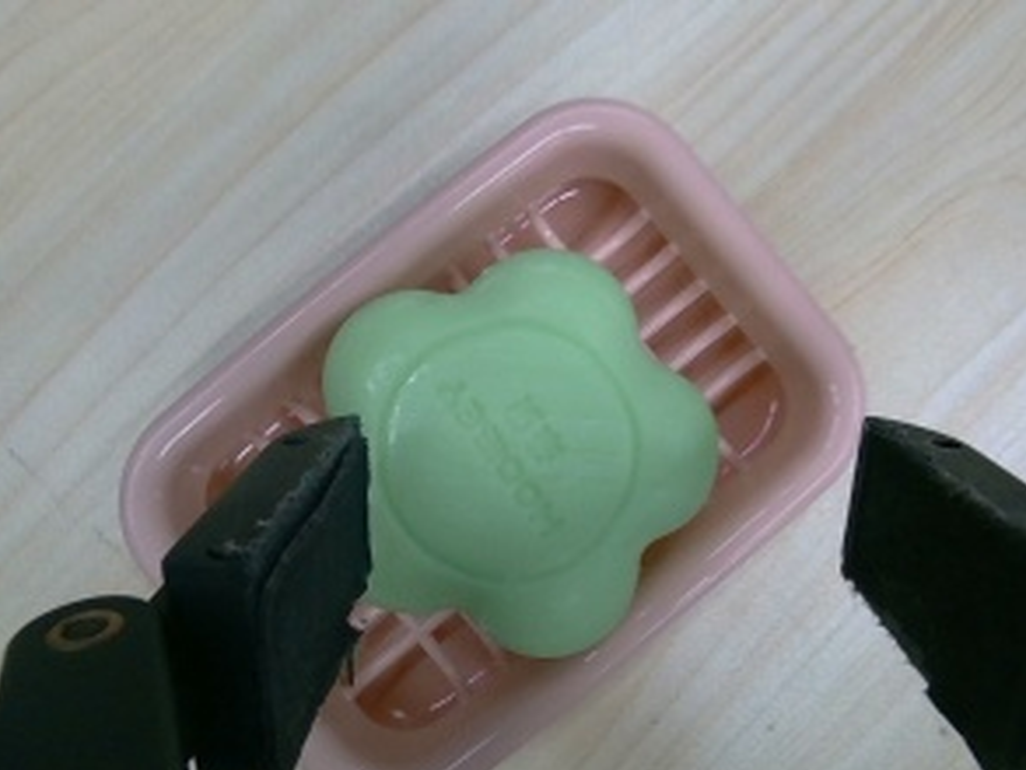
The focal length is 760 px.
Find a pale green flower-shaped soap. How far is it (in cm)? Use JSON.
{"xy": [541, 432], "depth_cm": 11.3}
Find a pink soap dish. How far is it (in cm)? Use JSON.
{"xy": [590, 183], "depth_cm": 15.2}
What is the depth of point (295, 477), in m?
0.078
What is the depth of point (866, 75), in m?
0.170
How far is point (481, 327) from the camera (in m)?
0.116
